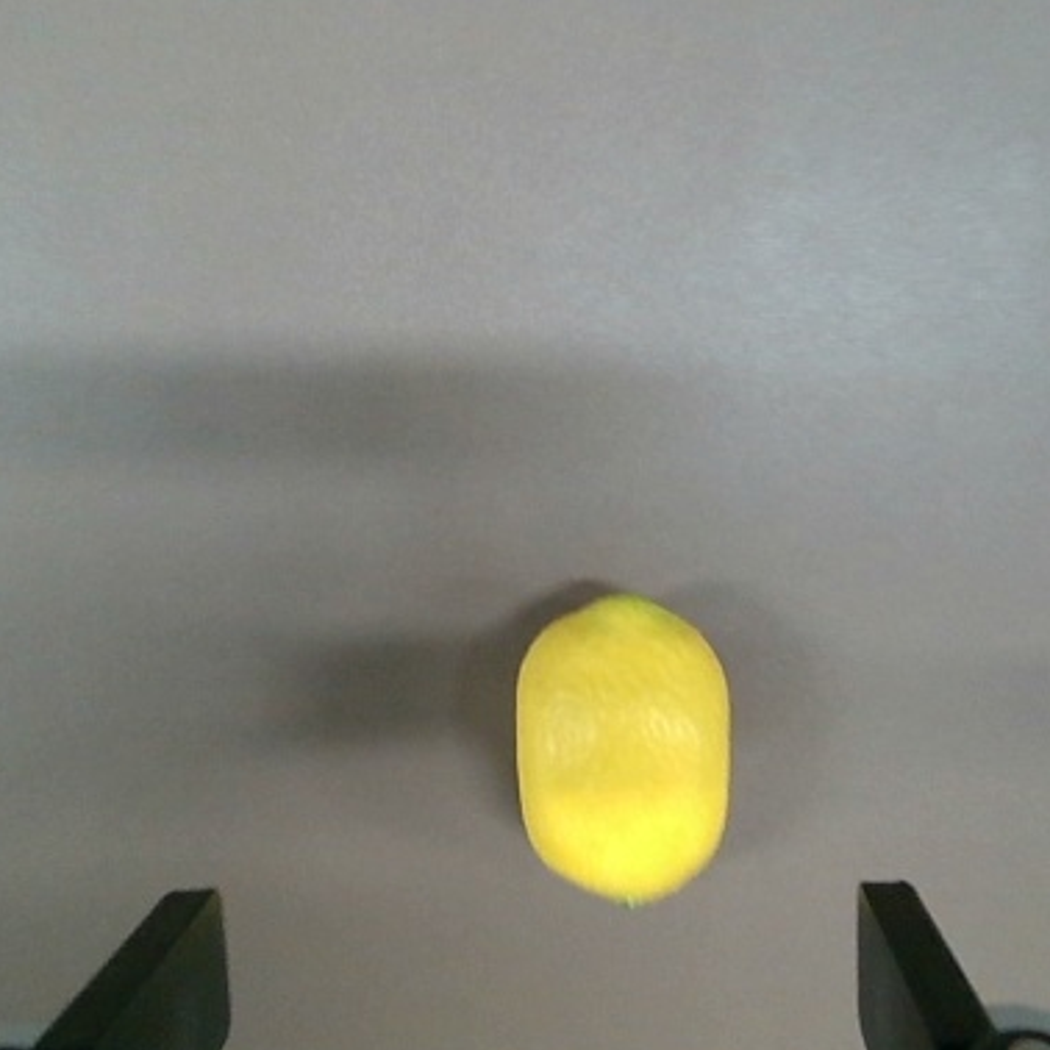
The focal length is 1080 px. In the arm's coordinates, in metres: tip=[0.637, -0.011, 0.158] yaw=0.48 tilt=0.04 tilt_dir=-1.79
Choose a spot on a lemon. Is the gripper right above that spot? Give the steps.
Lemon: at (623, 698)
Where the gripper would land: (578, 681)
Error right in the image ≈ 0.012 m
Error up in the image ≈ -0.004 m
Image right, in the arm's axes = (cos(yaw), sin(yaw)) = (cos(0.48), sin(0.48)) = (0.887, 0.462)
Image up, in the arm's axes = (-sin(yaw), cos(yaw)) = (-0.462, 0.887)
Move = error right · image right + error up · image up = 0.012 · (0.887, 0.462) + (-0.004) · (-0.462, 0.887) = (0.012, 0.002) m
New position = tip + move = (0.637, -0.011) + (0.012, 0.002) = (0.649, -0.009) m
Distance to move = √(0.012² + 0.002²) = 0.012 m
Lined up (within 0.02 m)? 0.012 < 0.02, so yes
